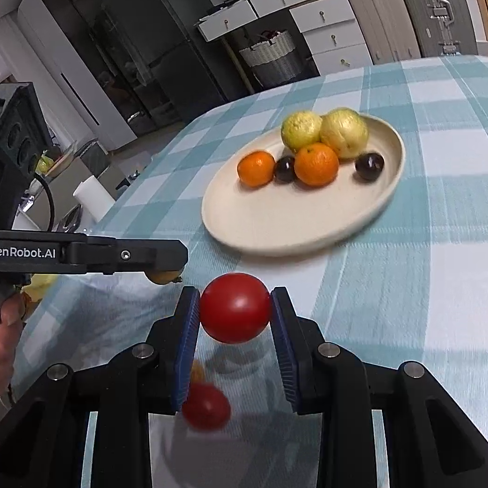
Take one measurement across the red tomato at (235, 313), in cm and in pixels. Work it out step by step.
True size ≈ 3.0 cm
Edge pixels: (235, 273), (235, 343)
Size in pixels = 343 - 273 = 70 px
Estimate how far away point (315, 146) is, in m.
0.247
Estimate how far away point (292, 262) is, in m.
0.217
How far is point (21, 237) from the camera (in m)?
0.104
